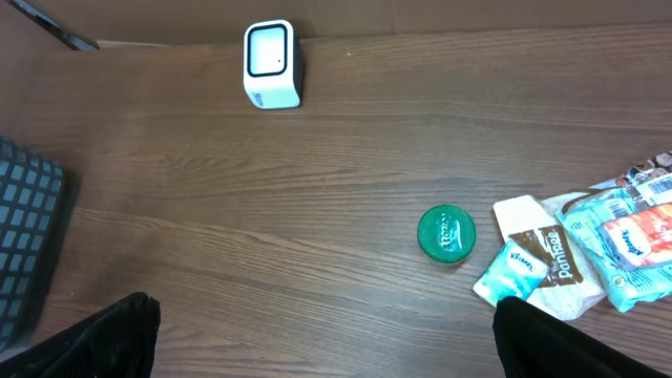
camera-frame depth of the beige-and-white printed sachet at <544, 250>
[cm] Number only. 40.2
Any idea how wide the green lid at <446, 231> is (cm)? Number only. 6.4
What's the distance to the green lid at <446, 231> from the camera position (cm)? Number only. 38.7
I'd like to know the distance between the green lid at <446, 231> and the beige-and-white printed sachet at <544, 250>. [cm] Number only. 12.6
